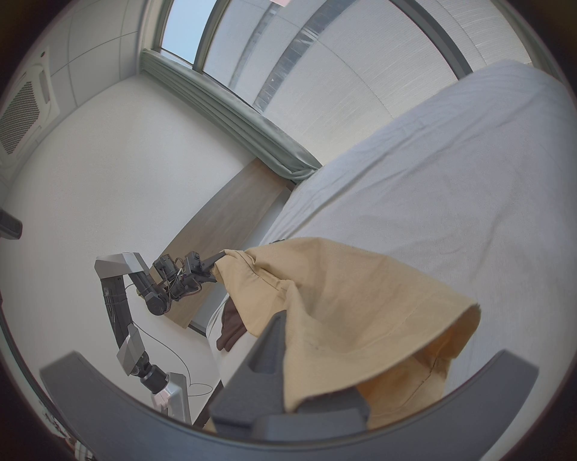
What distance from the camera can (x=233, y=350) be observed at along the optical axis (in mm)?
443

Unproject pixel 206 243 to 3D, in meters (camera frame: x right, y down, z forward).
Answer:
(-0.553, 0.086, 0.968)

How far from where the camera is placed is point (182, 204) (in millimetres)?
989

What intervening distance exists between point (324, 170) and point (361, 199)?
741mm

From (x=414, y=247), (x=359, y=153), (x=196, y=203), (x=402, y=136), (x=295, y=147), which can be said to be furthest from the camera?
(x=295, y=147)

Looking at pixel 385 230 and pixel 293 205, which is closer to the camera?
pixel 385 230

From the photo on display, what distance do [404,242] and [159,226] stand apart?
125.9 cm

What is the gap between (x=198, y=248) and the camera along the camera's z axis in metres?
0.929

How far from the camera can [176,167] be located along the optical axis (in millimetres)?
1025

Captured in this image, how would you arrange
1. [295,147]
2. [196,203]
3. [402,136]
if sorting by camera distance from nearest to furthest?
[402,136] < [196,203] < [295,147]

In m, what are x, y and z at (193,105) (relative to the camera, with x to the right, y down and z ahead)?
(-0.963, -1.266, 1.153)

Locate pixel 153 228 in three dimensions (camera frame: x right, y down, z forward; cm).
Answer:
(-91.2, -1.3, 84.3)

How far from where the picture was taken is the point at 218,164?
1218 mm

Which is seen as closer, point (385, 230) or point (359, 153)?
point (385, 230)

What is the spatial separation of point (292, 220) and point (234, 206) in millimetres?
523

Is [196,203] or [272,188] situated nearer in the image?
[196,203]

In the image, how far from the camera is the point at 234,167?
50.43 inches

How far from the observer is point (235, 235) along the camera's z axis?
1.088m

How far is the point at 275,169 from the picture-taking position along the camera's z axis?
134.9cm

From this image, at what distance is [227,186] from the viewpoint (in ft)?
3.803

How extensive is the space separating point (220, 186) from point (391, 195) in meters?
1.190

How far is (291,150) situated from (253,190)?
471 mm

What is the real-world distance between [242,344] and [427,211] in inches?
24.70
